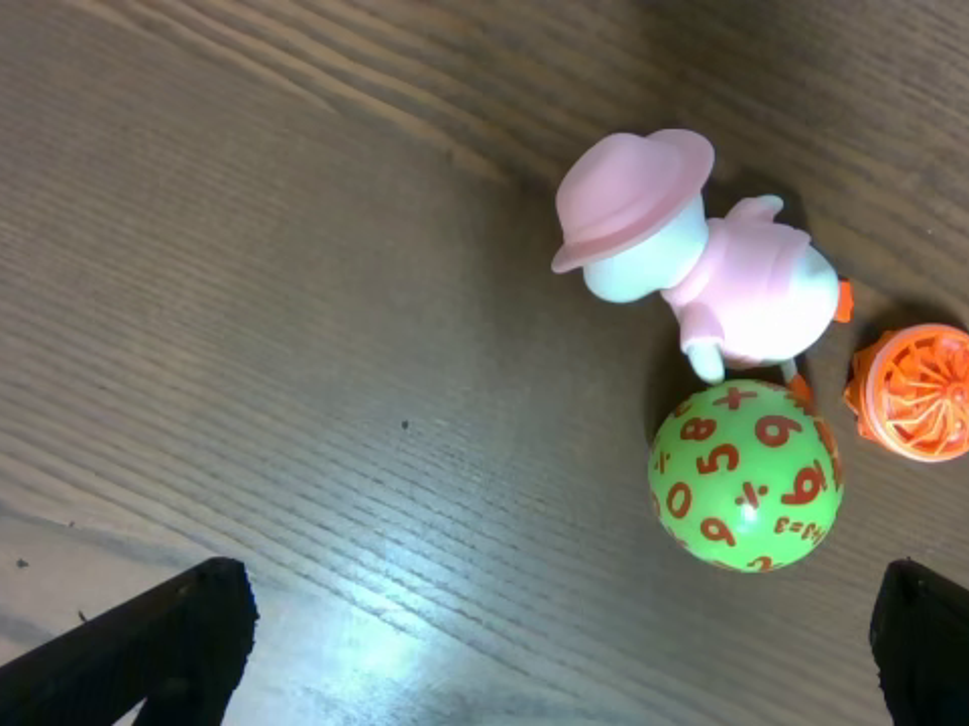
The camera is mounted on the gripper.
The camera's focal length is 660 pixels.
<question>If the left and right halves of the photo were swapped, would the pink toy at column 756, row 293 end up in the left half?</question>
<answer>yes</answer>
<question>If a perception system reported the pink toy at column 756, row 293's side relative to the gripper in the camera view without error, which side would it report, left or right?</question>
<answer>right</answer>
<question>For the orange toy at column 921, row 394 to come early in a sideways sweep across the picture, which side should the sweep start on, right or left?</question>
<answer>right</answer>
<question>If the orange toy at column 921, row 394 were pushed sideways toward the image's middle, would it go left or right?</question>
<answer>left</answer>
